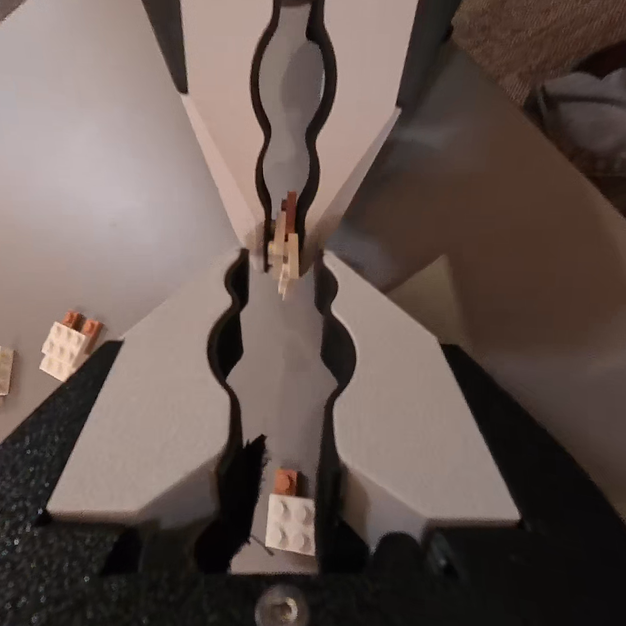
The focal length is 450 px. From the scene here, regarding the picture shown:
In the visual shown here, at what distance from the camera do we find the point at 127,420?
0.075 metres

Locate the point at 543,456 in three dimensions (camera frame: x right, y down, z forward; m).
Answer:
(0.036, 0.022, 0.076)

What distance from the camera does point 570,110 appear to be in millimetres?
254

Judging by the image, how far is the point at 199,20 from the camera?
116 millimetres

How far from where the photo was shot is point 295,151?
0.203 meters

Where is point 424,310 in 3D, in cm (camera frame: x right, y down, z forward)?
(3.8, -0.2, 16.4)

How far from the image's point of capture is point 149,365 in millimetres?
87

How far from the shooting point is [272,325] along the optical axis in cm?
18.2

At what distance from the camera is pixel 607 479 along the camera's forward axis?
5.27 inches

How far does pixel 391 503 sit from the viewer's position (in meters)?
0.067

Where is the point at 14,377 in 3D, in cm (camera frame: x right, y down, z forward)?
(-15.5, 3.3, 22.2)

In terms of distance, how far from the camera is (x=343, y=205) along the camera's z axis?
0.487 feet
